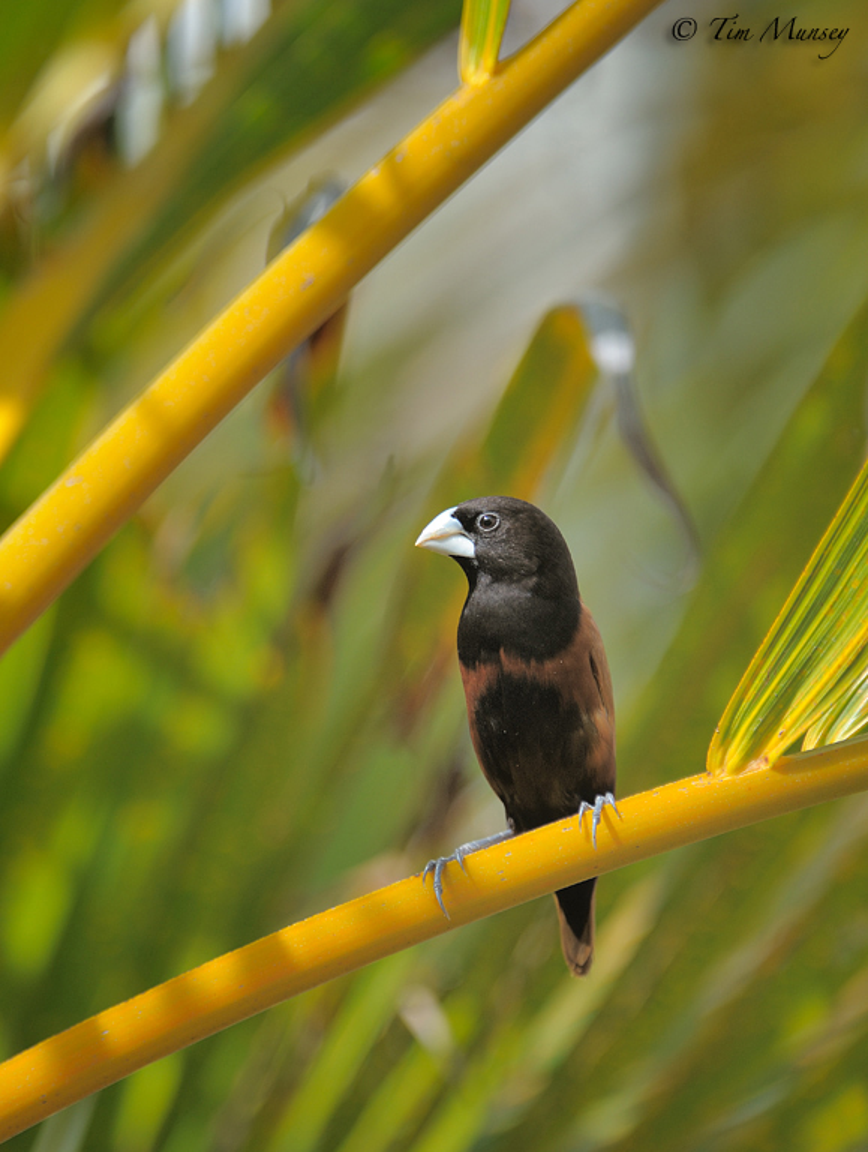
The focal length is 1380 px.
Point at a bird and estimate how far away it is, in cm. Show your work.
Pixel: (532, 686)
Endpoints: (496, 497), (582, 974)
Span in the image = sqrt((582 - 496)**2 + (974 - 497)**2) = 485 px
True span ~ 10.8 cm
Distance from the camera = focal length * true span / span in the image = 1380 * 10.8 / 485 = 30.7 cm
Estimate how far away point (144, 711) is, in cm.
44.2
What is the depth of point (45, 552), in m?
0.291
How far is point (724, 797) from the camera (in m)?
0.276
